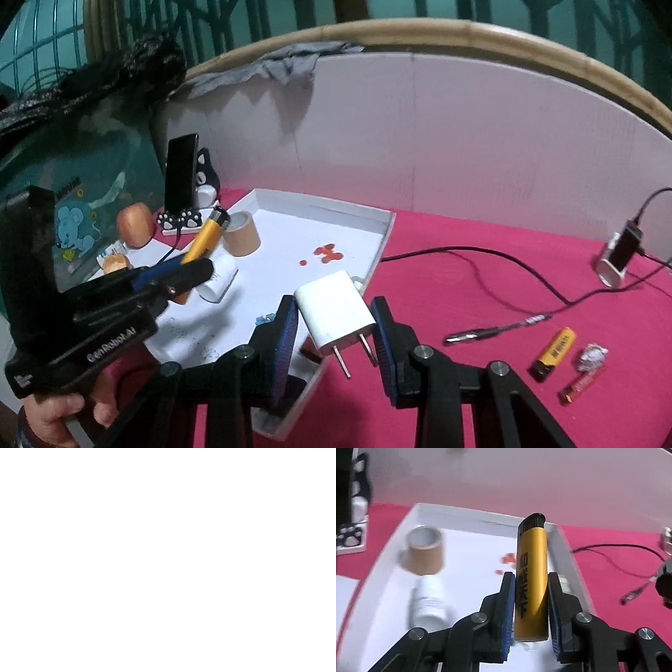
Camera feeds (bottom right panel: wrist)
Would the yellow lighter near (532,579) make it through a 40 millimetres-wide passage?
Yes.

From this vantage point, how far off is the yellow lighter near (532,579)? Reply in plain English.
Looks like 112 millimetres.

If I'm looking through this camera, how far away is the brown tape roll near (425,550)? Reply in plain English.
224 millimetres, roughly.

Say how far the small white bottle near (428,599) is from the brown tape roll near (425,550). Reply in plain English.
I'd say 67 millimetres.

